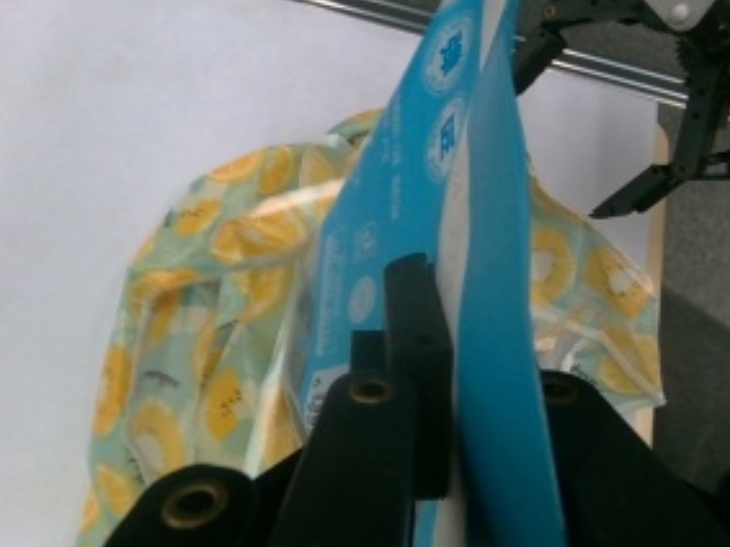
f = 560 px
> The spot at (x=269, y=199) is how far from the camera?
Around 31.6 cm.
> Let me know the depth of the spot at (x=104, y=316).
Around 34.8 cm.
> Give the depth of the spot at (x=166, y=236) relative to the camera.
Around 32.2 cm.
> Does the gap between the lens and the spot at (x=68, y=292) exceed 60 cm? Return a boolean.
False
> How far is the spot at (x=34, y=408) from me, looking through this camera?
Around 32.9 cm.
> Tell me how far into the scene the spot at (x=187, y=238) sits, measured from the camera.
Around 32.1 cm.
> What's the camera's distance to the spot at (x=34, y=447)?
Around 32.4 cm.
